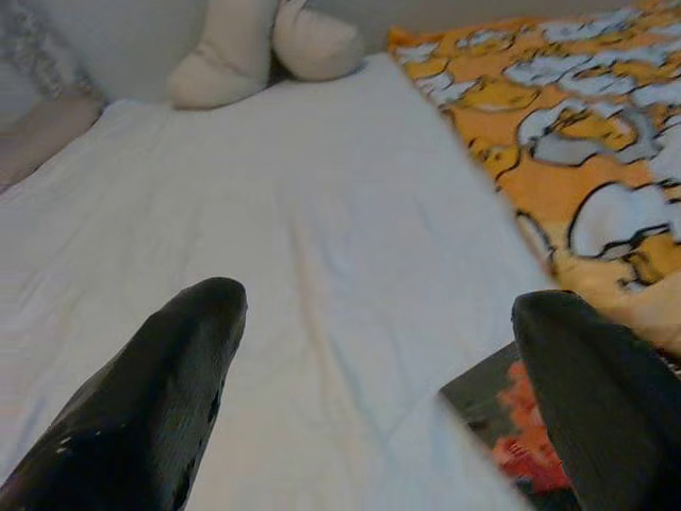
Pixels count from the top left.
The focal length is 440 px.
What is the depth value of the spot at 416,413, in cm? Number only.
29.9
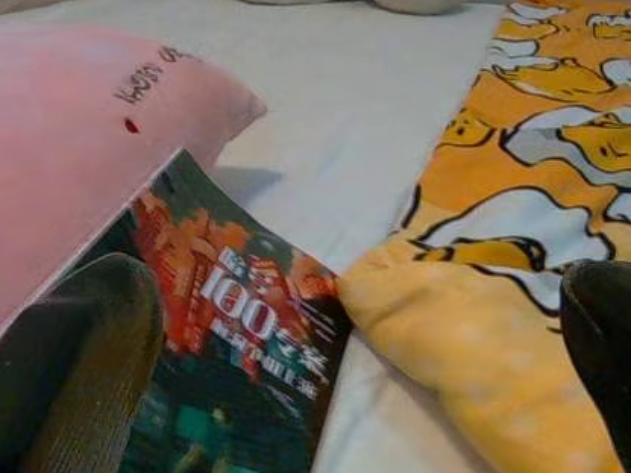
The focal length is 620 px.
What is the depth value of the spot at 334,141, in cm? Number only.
59.7
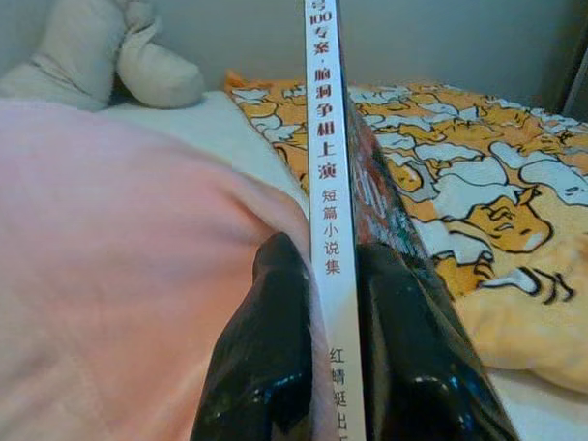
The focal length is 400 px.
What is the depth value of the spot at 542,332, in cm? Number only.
31.4
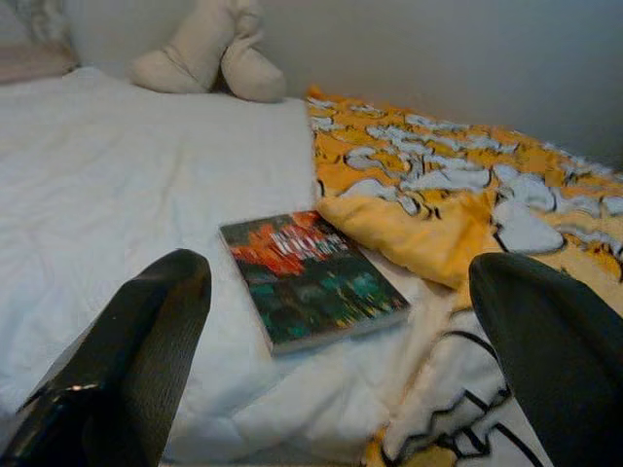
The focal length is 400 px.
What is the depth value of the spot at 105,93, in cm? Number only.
101.3
